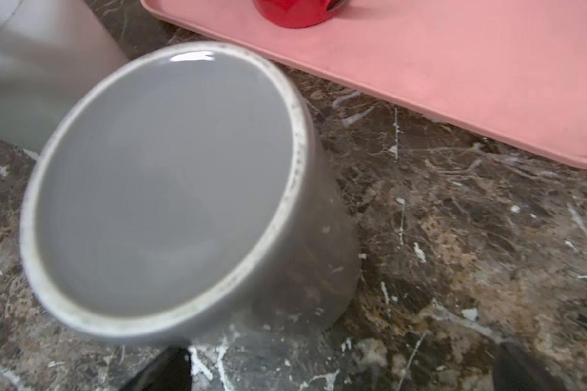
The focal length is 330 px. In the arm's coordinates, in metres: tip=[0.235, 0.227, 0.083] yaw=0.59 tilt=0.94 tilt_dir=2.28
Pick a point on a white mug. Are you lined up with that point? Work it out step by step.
White mug: pixel (25, 52)
Going straight down, the gripper lands at: (363, 359)
Error right in the image ~ -0.156 m
Error up in the image ~ 0.123 m
Image right, in the arm's axes = (cos(yaw), sin(yaw)) = (cos(0.59), sin(0.59)) = (0.831, 0.556)
Image up, in the arm's axes = (-sin(yaw), cos(yaw)) = (-0.556, 0.831)
Move = error right * image right + error up * image up = -0.156 * (0.831, 0.556) + 0.123 * (-0.556, 0.831) = (-0.198, 0.015) m
Target = tip + move = (0.235, 0.227) + (-0.198, 0.015) = (0.037, 0.242) m
Length of the move = sqrt((-0.198)**2 + 0.015**2) = 0.199 m
Lined up (within 0.02 m)? 0.199 >= 0.02, so no
